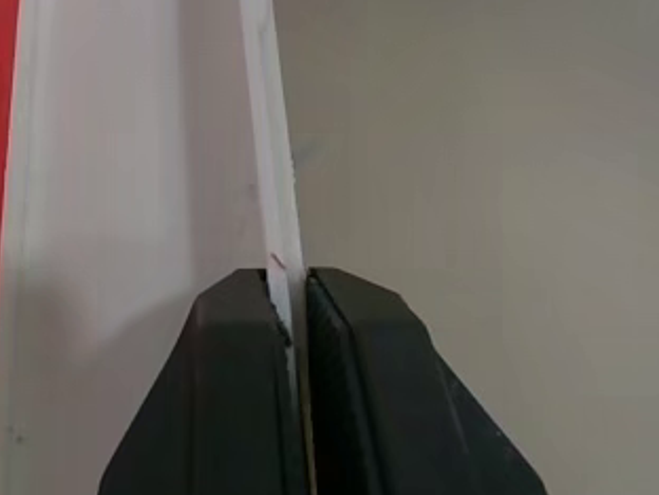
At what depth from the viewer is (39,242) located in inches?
4.54

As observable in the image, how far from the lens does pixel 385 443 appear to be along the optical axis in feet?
0.215

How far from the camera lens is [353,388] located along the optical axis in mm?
71

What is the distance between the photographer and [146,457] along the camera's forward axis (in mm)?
63

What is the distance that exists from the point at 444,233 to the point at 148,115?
50 millimetres

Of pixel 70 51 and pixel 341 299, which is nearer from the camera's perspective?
pixel 341 299

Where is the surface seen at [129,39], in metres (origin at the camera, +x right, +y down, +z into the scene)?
(-0.033, -0.034, 0.133)

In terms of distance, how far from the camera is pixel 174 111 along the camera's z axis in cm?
12.6

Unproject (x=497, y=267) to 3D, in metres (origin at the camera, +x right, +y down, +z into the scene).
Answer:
(0.025, 0.003, 0.132)

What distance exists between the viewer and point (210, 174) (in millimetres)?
121

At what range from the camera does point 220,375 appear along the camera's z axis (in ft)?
0.229

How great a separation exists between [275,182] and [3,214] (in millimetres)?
42

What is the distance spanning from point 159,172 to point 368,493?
7.0 cm

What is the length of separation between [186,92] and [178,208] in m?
0.021

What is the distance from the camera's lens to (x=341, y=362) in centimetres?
7.4

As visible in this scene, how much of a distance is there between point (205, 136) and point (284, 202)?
0.028m

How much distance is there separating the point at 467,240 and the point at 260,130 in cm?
4.2

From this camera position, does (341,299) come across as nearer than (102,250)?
Yes

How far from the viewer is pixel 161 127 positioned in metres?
0.124

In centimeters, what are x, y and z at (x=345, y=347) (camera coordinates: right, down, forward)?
(0.1, 0.9, 7.4)
